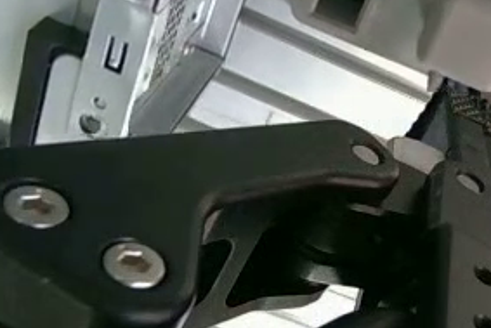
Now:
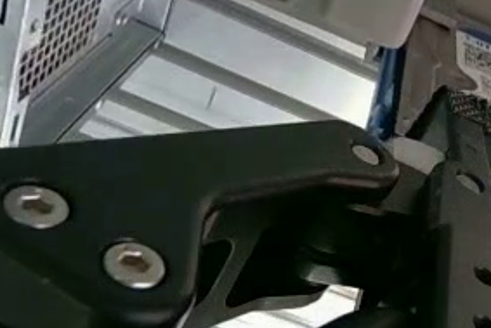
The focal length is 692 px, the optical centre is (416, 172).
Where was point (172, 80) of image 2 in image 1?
[232, 106]
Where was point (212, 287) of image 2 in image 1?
on the gripper
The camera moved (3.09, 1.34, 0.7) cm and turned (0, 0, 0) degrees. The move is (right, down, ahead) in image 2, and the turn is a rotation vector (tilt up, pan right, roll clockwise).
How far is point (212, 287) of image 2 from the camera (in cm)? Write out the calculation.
Match in image 1: it moves with the camera, so can't triangulate
Estimated depth ≈ 9.5 cm
